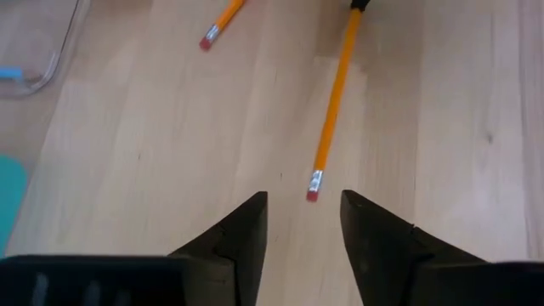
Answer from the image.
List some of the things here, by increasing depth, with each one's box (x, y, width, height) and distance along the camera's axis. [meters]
teal object: [0, 156, 27, 101], 0.179 m
clear plastic container: [0, 0, 85, 98], 0.210 m
orange pencil: [200, 0, 45, 51], 0.223 m
orange pencil: [307, 0, 62, 202], 0.244 m

